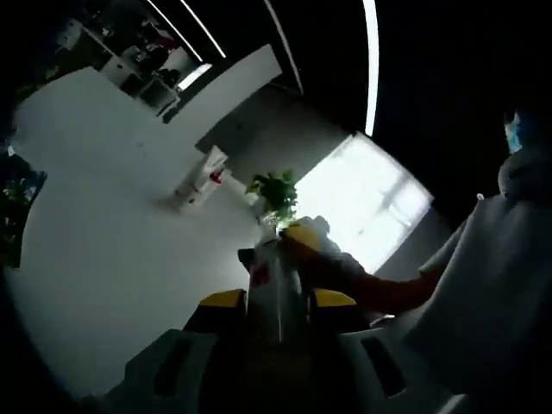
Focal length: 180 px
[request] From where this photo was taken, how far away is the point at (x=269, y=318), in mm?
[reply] 79 mm
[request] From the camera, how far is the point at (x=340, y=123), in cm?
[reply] 295.6 cm
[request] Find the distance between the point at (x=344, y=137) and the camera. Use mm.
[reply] 2859 mm
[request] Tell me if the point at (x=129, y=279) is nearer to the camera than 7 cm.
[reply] no
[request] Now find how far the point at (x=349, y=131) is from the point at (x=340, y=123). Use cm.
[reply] 24.2 cm
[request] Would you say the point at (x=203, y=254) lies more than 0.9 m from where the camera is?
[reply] no
